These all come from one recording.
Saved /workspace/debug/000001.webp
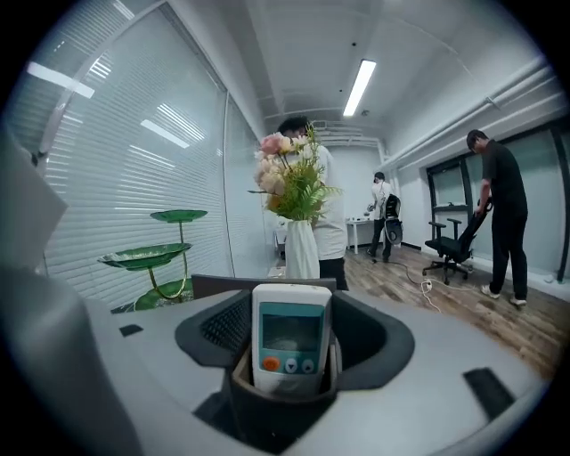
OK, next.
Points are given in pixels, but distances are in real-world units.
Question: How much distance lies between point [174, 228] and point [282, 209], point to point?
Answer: 0.654 meters

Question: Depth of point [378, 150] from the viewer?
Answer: 3.043 meters

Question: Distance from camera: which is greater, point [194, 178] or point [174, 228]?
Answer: Point [194, 178]

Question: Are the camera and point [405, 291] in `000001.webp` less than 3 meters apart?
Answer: Yep

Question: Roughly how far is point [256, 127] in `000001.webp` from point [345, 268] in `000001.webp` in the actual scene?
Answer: 2.868 meters

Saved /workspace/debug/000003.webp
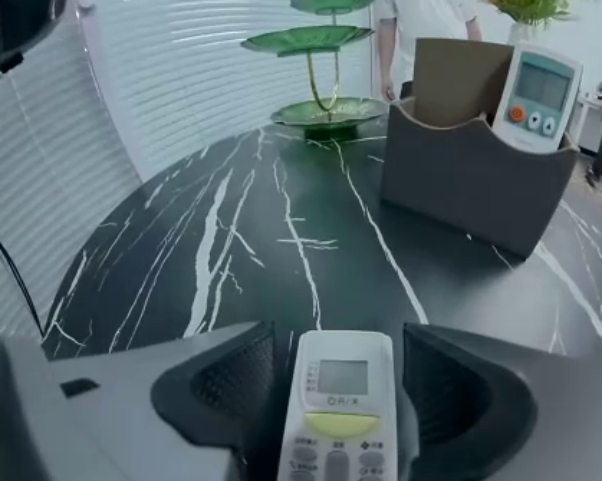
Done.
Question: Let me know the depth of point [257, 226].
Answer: 0.235 meters

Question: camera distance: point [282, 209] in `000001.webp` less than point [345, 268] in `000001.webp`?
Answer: Yep

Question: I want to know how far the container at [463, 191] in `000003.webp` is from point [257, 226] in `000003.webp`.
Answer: 0.204 meters

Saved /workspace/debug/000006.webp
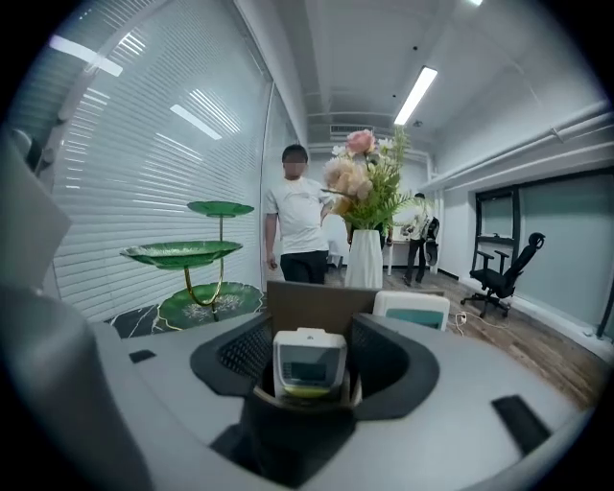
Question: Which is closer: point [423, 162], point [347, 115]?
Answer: Point [347, 115]

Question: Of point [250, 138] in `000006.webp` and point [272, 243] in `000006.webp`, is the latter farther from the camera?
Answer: Yep

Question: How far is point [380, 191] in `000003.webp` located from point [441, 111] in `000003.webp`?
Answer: 0.108 meters

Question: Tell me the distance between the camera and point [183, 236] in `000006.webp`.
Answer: 0.465 meters

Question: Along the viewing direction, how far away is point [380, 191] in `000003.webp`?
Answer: 0.222 meters

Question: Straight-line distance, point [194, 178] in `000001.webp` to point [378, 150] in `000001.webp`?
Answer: 4.265 meters

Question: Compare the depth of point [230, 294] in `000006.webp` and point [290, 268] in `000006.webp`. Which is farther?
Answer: Point [290, 268] in `000006.webp`

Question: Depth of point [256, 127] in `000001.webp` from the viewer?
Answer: 1.935 meters

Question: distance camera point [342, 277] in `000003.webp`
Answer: 0.169 meters

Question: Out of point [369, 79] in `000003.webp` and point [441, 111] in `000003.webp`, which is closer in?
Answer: Point [441, 111] in `000003.webp`

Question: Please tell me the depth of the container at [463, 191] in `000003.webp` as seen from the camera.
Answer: 0.152 meters

